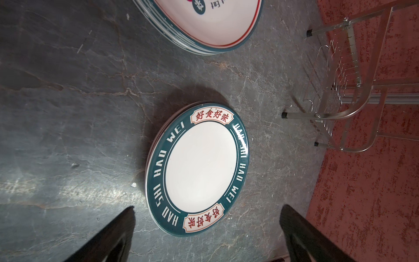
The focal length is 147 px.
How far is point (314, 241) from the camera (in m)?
0.066
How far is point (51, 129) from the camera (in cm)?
13.6
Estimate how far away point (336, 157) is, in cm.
71.8
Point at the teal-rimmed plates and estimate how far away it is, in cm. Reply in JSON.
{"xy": [202, 163], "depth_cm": 24.2}
